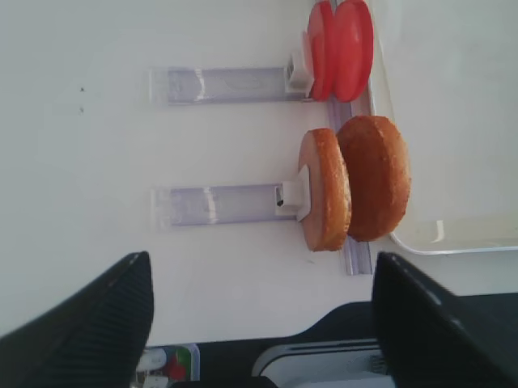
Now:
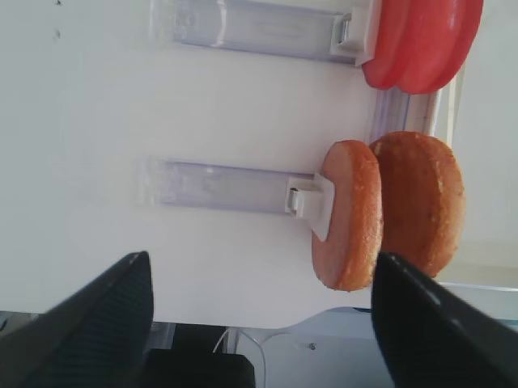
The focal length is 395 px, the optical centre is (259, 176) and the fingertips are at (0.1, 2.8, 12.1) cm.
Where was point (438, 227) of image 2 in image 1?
[389, 162]
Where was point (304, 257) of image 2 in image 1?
[301, 254]
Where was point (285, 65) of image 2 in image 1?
[254, 107]
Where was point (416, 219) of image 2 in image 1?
[373, 169]
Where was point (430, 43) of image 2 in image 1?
[348, 58]
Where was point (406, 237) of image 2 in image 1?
[372, 187]
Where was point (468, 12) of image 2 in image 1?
[364, 27]
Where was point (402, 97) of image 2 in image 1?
[347, 113]
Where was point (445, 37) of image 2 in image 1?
[356, 49]
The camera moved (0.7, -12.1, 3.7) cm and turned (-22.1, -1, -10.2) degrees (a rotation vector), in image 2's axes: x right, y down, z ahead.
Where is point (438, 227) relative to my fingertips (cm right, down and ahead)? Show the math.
Match in image 1: (389, 162)
Lens distortion: small
Corrected for the turn = (389, 162) rotated by (22.1, 1, 10.2) degrees = (423, 27)
Disparity in y = 27 - 227 = -200 px
Pixels from centre = 27 - 176 = -149 px
Depth = (focal length · move down - pixels from centre · move ahead) / disparity = (395 · (-12.1) - (-149) · 3.7) / (-200) = (-4779.5 - (-551.3)) / (-200) = -4228.2 / (-200) = 21.1 cm
Right of the camera ≈ 9.4 cm
Down from the camera ≈ 2.7 cm
Offset = (right, down, depth) - fingertips = (9.4, 2.7, 21.1) - (0.1, 2.8, 12.1) = (9.3, -0.1, 9.0) cm
Between the fingers? no
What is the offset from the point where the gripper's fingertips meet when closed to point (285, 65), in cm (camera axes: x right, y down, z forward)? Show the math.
Match in image 1: (254, 107)
Lens distortion: small
Corrected for the turn = (254, 107) rotated by (22.1, 1, 10.2) degrees = (290, -69)
Disparity in y = -69 - 65 = -134 px
Pixels from centre = -69 - 176 = -245 px
Depth = (focal length · move down - pixels from centre · move ahead) / disparity = (395 · (-12.1) - (-245) · 3.7) / (-134) = (-4779.5 - (-906.5)) / (-134) = -3873 / (-134) = 28.9 cm
Right of the camera ≈ 1.8 cm
Down from the camera ≈ -8.0 cm
Offset = (right, down, depth) - fingertips = (1.8, -8.0, 28.9) - (0.1, 2.8, 12.1) = (1.7, -10.8, 16.8) cm
Between the fingers? no
